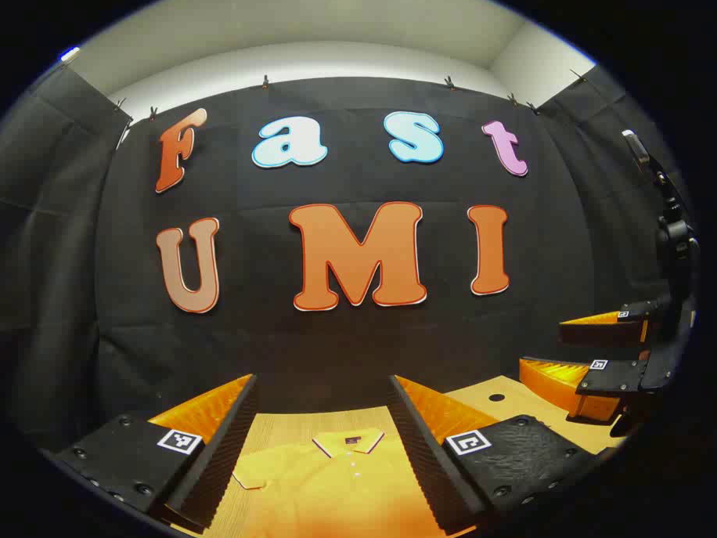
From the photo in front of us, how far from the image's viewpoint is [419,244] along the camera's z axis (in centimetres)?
71.6

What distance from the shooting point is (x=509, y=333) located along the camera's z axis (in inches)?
30.62

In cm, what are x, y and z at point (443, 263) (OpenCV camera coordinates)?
(25.8, -1.9, 72.8)

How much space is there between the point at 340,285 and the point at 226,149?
60.8 cm

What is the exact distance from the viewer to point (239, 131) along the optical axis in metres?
0.642

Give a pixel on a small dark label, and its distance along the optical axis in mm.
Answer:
[353, 439], 510 mm

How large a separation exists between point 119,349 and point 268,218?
769 mm

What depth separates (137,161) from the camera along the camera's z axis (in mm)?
581

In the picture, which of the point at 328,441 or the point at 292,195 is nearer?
the point at 328,441

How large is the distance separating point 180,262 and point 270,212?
0.321 m

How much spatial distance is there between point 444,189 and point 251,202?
59.2 cm

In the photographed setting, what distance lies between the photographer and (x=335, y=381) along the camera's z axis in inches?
26.26

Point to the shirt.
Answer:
[333,485]

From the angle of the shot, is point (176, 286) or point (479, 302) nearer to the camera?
point (176, 286)

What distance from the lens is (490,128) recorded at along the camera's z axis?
0.792 metres

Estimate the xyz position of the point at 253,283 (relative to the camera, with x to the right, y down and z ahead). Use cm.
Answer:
(-28.3, 4.6, 63.2)

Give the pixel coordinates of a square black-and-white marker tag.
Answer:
(179, 441)

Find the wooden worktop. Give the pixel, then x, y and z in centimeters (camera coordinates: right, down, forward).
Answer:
(513, 399), at (55.1, 49.3, 62.2)

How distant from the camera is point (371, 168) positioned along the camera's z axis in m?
0.701

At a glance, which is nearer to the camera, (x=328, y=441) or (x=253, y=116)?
(x=328, y=441)

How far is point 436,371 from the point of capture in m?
0.722
